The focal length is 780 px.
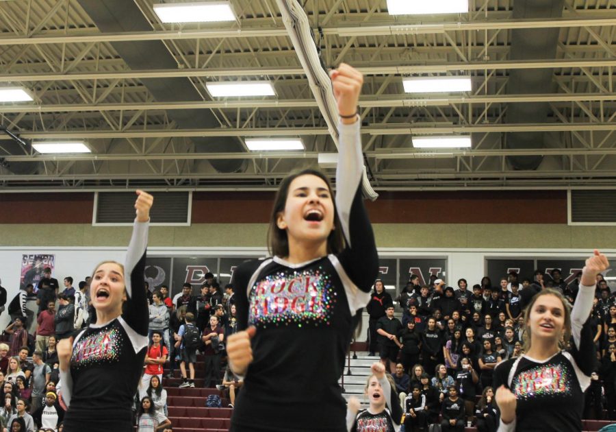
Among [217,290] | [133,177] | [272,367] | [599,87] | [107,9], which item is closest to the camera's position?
[272,367]

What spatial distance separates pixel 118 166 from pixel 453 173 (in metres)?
11.5

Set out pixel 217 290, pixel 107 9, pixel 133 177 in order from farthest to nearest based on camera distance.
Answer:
pixel 133 177 → pixel 217 290 → pixel 107 9

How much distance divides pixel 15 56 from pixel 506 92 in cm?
1254

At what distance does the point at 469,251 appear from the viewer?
81.2ft

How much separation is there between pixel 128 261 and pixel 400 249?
68.9ft

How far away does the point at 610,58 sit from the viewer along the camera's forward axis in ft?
51.9

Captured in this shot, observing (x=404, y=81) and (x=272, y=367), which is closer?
(x=272, y=367)

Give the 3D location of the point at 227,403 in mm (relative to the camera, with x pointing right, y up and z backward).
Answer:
(-1932, -4496, -18656)

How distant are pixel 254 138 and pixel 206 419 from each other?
760 centimetres

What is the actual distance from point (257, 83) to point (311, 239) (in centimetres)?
1402

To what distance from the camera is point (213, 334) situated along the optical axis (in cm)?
1900

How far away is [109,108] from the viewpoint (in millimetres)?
19719

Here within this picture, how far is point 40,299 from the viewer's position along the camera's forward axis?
922 inches

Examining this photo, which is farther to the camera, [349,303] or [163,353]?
[163,353]

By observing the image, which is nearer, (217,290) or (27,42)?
(27,42)

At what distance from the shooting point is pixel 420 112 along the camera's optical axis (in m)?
22.6

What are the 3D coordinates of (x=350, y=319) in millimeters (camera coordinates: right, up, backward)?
(167, -402, -3031)

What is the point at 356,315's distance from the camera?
3.12 m

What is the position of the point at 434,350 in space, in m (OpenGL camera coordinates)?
(3.02, -3.18, -18.47)

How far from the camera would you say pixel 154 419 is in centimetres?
1597

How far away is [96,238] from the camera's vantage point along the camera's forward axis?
26938 millimetres

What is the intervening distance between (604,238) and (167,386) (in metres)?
14.1
